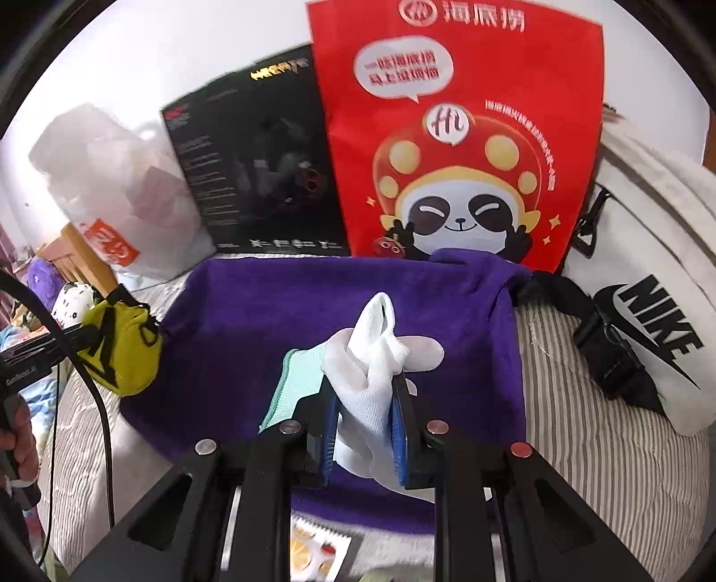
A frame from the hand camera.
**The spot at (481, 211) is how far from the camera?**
About 8.3 inches from the camera.

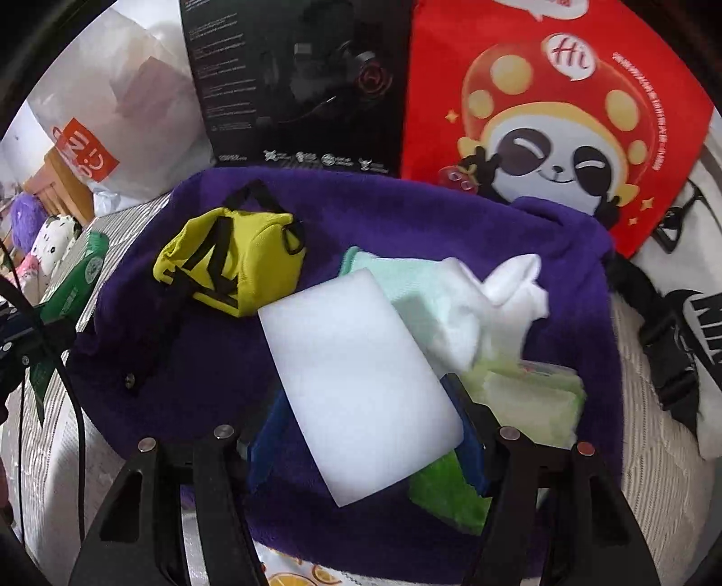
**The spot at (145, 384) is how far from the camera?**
About 5.1 inches from the camera.

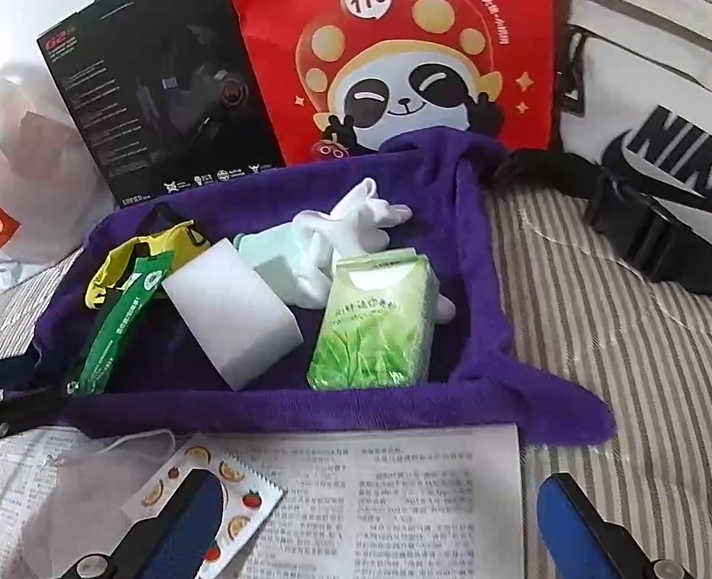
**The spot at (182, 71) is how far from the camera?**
About 13.0 inches from the camera.

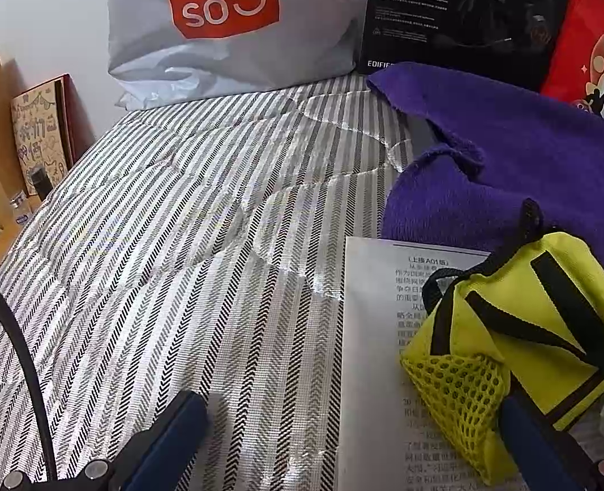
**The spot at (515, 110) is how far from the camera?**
About 10.4 inches from the camera.

